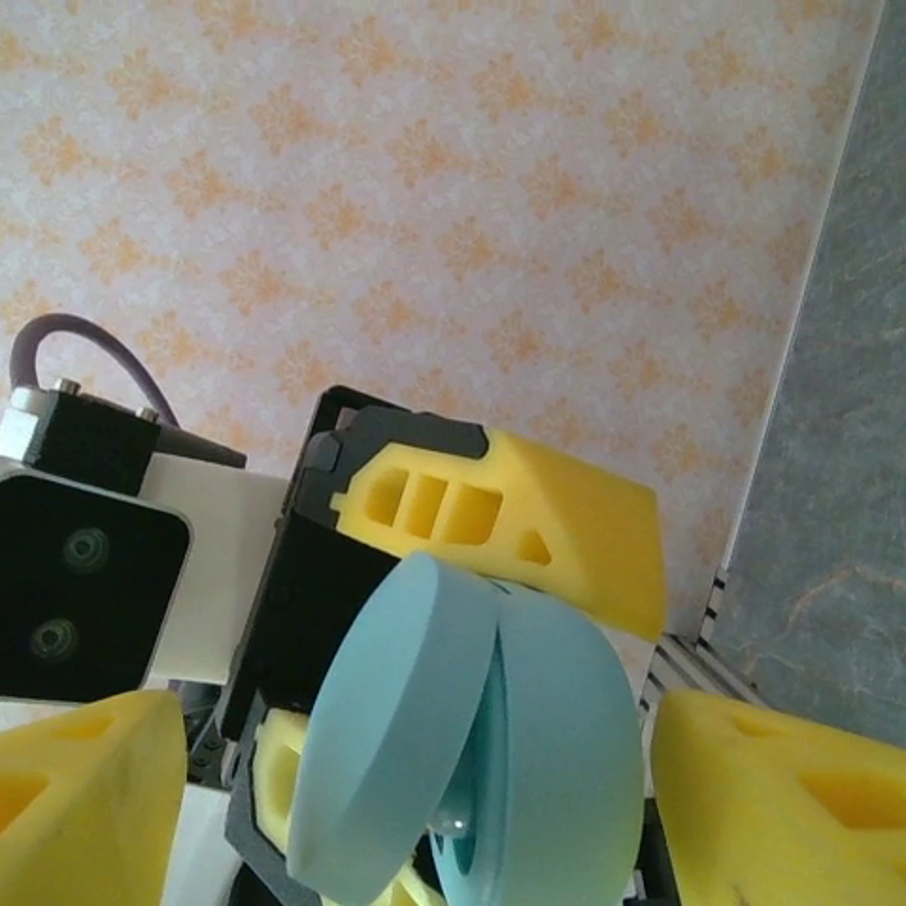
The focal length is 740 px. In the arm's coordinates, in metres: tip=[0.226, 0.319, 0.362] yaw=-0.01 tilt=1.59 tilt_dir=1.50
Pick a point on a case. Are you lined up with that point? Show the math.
Case: pixel (457, 737)
Spot straight below the gripper: (420, 724)
Offset right in the image ≈ 0.011 m
Offset up in the image ≈ -0.014 m
Image right, in the arm's axes = (cos(yaw), sin(yaw)) = (cos(-0.01), sin(-0.01)) = (1.000, -0.010)
Image up, in the arm's axes = (-sin(yaw), cos(yaw)) = (0.010, 1.000)
Move = offset right · image right + offset up · image up = 0.011 · (1.000, -0.010) + (-0.014) · (0.010, 1.000) = (0.011, -0.014) m
Target = tip + move = (0.226, 0.319) + (0.011, -0.014) = (0.237, 0.305) m
Length of the move = √(0.011² + (-0.014)²) = 0.018 m
Lined up (within 0.02 m)? 0.018 < 0.02, so yes
